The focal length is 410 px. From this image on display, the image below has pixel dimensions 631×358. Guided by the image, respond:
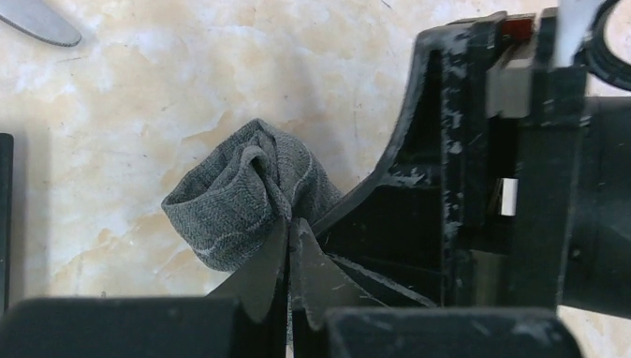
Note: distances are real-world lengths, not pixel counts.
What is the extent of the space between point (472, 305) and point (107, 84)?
0.178 metres

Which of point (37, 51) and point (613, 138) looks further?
point (37, 51)

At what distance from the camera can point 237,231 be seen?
0.144m

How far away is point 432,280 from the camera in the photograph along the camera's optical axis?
124 mm

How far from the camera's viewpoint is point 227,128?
20.2 centimetres

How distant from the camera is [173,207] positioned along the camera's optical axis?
0.145m

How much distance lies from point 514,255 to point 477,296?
1.8 cm

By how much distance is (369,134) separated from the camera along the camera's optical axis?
22.7 centimetres

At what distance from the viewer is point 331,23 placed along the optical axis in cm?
22.9

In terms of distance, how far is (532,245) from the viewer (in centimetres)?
8.8

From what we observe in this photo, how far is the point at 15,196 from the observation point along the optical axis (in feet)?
0.548

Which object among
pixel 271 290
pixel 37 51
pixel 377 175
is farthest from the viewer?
pixel 37 51

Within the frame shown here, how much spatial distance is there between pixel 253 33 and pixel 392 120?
0.299ft

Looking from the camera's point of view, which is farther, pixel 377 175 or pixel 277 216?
pixel 277 216

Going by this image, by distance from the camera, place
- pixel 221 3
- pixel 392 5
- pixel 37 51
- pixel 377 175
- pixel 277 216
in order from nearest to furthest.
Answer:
pixel 377 175, pixel 277 216, pixel 37 51, pixel 221 3, pixel 392 5

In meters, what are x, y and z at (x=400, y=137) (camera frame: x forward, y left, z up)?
(0.108, -0.022, 0.011)

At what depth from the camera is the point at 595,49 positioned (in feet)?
0.288

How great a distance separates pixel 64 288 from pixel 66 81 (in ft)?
0.308

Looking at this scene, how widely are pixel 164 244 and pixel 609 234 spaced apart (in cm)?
16.5

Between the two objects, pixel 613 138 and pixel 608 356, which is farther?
pixel 608 356

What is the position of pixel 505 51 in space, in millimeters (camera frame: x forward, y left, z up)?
(95, -43, 29)

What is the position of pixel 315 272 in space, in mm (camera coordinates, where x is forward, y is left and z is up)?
(94, 0, -22)

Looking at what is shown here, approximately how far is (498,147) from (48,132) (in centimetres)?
18.2
